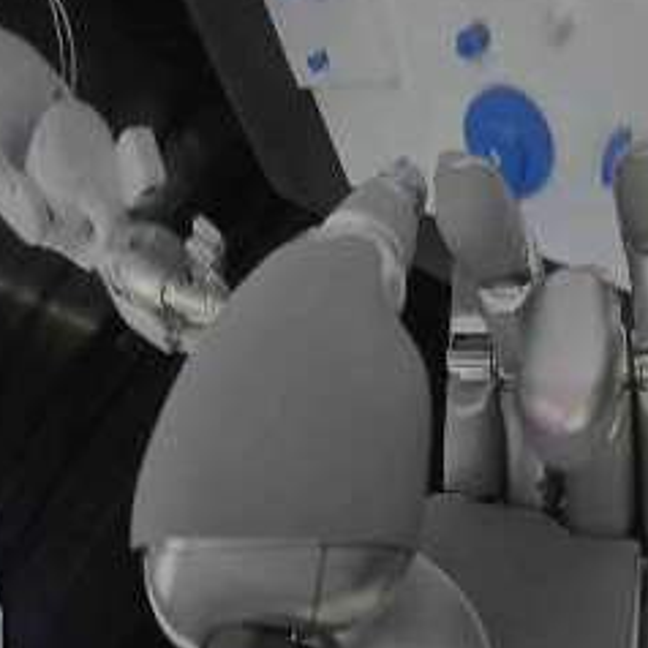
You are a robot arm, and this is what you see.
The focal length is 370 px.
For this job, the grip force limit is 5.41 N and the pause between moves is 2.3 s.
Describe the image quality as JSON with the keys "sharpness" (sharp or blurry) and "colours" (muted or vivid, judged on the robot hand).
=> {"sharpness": "blurry", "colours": "muted"}
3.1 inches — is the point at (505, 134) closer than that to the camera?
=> no
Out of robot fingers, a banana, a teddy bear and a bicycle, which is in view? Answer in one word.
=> Fingers
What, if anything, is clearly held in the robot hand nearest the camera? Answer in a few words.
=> Nothing clearly held
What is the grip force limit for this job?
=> The grip force limit is 5.41 N.
